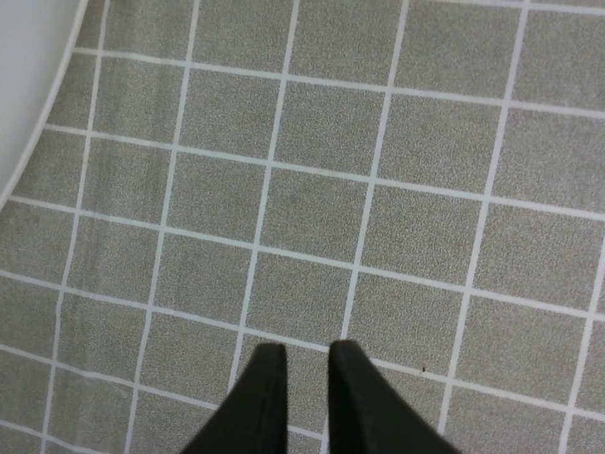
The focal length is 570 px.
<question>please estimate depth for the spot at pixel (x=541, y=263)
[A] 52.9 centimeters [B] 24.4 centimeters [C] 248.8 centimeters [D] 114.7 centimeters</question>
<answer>B</answer>
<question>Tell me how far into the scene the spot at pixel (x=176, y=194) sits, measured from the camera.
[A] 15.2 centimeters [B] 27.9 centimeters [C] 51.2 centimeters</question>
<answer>B</answer>
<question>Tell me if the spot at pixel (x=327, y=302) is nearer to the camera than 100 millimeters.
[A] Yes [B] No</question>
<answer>B</answer>
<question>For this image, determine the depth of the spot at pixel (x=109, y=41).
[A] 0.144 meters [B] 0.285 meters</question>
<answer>B</answer>
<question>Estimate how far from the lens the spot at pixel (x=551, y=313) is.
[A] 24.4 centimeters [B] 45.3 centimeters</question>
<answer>A</answer>
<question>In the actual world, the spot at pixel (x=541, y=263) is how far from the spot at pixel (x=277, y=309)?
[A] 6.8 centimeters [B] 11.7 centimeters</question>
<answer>B</answer>
